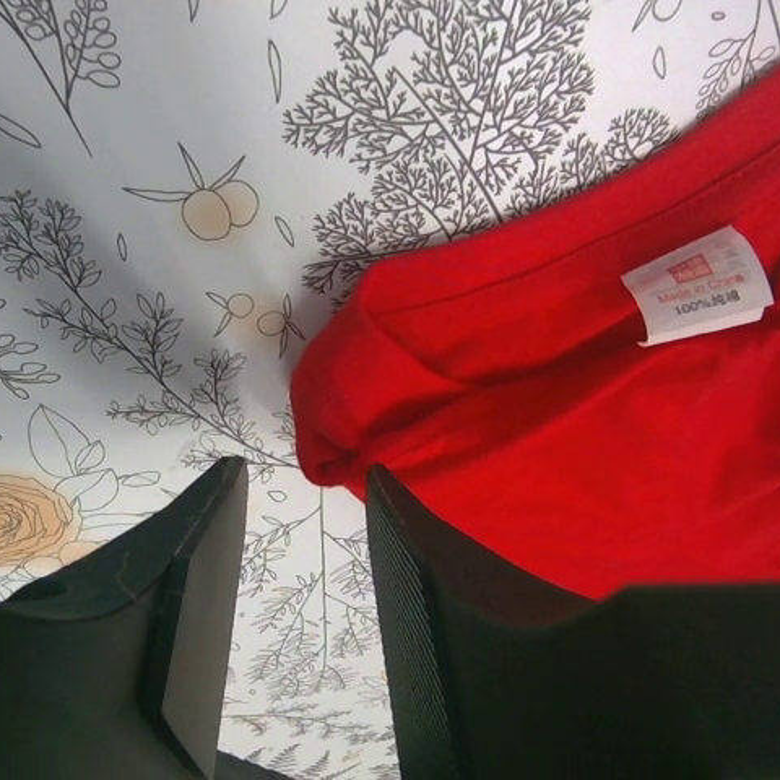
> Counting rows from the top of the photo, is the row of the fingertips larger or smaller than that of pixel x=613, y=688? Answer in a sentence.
The row number is smaller for the fingertips.
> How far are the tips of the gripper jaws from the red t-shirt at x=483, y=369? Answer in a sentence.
I estimate 5.4cm.
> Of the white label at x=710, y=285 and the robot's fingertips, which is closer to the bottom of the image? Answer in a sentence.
The robot's fingertips are closer to the bottom edge than the white label at x=710, y=285.
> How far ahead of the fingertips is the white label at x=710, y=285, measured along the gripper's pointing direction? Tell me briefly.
2.5cm from the fingertips.
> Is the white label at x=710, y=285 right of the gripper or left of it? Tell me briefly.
Easy: right.
